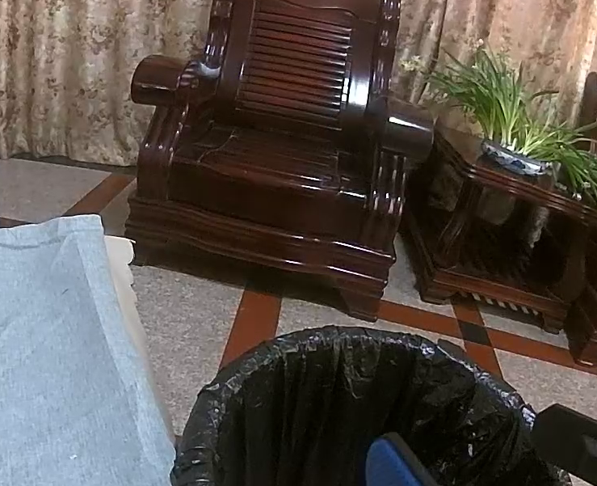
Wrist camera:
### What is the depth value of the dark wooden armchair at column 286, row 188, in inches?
The camera is 53.2 inches from the dark wooden armchair at column 286, row 188.

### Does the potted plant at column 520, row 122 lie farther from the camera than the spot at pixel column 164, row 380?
Yes

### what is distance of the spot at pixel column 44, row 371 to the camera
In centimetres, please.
Around 37.0 centimetres.

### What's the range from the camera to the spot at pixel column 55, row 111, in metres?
The camera is 2.082 metres from the spot at pixel column 55, row 111.

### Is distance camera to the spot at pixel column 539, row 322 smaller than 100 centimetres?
No

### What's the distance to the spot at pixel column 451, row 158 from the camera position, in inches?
64.0 inches or so.

